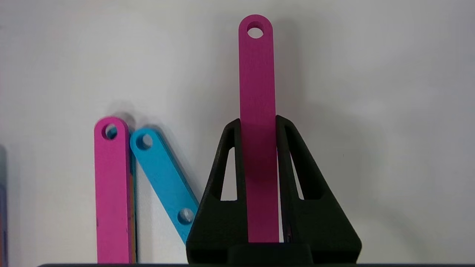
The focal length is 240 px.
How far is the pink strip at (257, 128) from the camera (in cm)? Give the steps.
Real size ≈ 1.7 cm
Edges: (241, 129), (275, 128)
Apparent size = sqrt((275 - 241)^2 + (129 - 128)^2) = 34 px
Depth = focal length * real size / apparent size = 240 * 1.7 / 34 = 12.0 cm
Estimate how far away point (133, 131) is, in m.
0.150
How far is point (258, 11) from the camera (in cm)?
14.7
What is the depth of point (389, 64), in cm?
14.2
